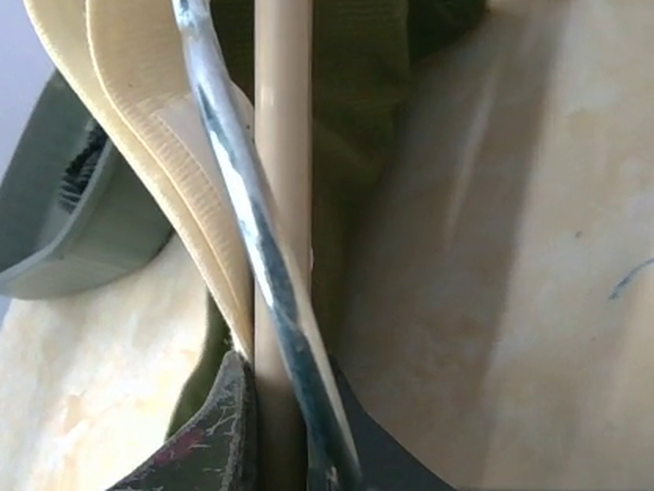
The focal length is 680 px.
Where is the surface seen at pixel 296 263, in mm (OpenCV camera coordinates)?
(-5, 3, 108)

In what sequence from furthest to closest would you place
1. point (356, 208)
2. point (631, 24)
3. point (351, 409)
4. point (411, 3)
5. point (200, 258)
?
point (356, 208) > point (411, 3) > point (631, 24) > point (200, 258) > point (351, 409)

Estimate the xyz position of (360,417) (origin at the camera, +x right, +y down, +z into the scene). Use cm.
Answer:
(0.5, 2.7, 10.4)

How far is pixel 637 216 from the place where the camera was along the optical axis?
6.93 inches

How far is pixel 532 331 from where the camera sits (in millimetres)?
187

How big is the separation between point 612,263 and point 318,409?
0.11 m

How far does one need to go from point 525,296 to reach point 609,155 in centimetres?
4.5

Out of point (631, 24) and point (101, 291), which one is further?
point (101, 291)

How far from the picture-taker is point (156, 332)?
0.38 m

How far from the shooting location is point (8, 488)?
0.48 meters

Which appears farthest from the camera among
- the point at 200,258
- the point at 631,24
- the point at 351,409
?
the point at 631,24

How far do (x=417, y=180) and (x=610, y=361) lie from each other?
0.358 ft

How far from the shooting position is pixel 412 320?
0.23 meters

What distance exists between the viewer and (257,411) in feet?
0.36

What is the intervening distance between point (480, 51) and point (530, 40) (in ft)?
0.08

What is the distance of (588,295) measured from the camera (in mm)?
177

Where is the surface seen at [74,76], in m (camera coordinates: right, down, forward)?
(-0.049, -0.033, 0.132)

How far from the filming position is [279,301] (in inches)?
4.13

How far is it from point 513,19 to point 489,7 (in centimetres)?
1.6

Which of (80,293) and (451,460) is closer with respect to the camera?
(451,460)

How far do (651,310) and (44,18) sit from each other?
148 millimetres

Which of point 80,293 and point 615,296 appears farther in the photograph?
point 80,293

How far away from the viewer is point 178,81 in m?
0.13
